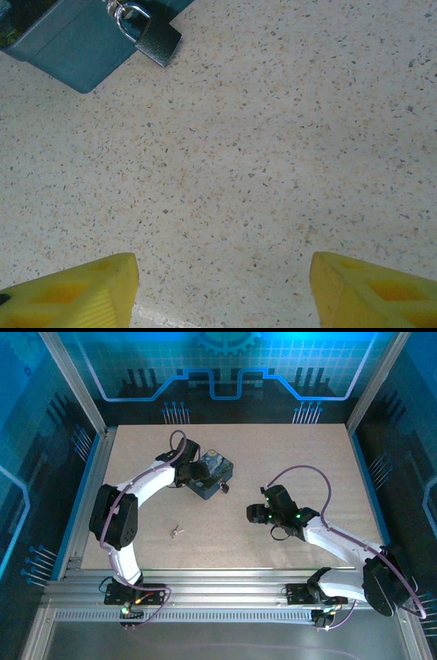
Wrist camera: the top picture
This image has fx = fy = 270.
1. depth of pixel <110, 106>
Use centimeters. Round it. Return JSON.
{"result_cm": 24}
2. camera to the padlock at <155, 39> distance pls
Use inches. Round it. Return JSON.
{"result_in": 8}
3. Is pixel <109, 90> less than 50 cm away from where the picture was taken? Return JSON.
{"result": true}
